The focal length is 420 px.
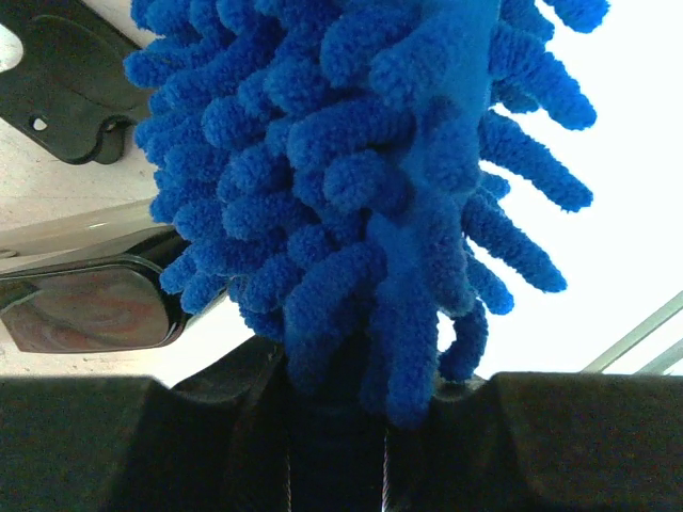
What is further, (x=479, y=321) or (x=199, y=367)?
(x=199, y=367)

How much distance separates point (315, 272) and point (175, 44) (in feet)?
0.19

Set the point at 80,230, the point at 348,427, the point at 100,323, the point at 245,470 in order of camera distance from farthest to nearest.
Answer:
the point at 80,230 > the point at 100,323 > the point at 348,427 > the point at 245,470

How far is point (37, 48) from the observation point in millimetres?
129

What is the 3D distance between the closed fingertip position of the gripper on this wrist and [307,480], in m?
0.07

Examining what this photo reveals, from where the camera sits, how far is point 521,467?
37 millimetres

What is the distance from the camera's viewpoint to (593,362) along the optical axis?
16.2cm

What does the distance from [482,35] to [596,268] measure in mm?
114

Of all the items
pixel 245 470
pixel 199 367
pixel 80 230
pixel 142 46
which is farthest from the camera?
pixel 199 367

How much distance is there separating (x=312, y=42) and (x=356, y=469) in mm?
81

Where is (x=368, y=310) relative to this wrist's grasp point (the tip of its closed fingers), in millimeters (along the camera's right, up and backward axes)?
(7, 8, 72)

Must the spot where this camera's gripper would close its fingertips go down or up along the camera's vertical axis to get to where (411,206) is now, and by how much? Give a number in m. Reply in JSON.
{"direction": "up", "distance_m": 0.026}

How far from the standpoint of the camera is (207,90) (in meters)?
0.08

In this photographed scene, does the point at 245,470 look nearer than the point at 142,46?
Yes

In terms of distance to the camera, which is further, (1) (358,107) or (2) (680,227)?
(2) (680,227)

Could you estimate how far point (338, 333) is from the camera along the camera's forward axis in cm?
7.8

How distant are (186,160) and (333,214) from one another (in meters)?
0.03

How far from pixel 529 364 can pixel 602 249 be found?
0.173 ft

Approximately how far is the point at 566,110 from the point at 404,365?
0.05 meters

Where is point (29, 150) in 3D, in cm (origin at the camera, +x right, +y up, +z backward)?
(-11.6, 3.9, -15.5)

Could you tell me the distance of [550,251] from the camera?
0.15 meters

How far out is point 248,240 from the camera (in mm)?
79

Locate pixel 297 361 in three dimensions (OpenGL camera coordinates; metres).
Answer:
(-0.009, -0.020, -0.081)

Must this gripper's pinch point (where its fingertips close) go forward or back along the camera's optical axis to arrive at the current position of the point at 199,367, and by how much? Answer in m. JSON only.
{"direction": "forward", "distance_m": 0.036}

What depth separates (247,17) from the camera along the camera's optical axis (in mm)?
73

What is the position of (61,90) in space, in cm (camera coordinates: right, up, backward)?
(-8.8, 5.2, -13.0)

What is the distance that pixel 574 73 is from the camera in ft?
0.41
